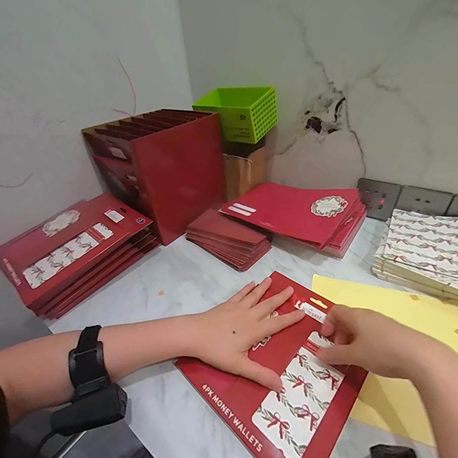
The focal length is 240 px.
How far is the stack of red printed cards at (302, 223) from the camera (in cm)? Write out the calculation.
Endpoints: (223, 204), (346, 251)
Actual size ≈ 30.9 cm
Apparent size = √((346 − 223)² + (251 − 204)²) = 132 px
Distance from the camera = focal length × actual size ÷ apparent size = 240 × 30.9 ÷ 132 = 56.2 cm
